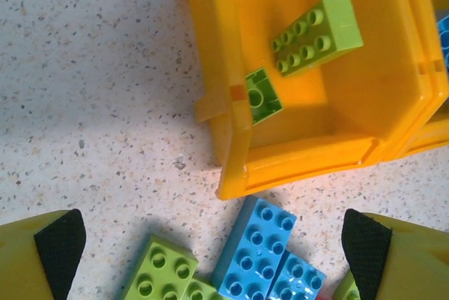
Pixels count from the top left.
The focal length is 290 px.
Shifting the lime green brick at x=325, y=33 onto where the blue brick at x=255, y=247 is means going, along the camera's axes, 0.038 m to the left, 0.131 m down and 0.017 m forward.
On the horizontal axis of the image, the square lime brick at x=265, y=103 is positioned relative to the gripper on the right.
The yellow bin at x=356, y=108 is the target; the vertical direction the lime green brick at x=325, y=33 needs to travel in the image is down.
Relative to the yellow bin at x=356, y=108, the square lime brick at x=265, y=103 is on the left in the image.
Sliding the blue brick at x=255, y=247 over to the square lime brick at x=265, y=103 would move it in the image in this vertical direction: up.
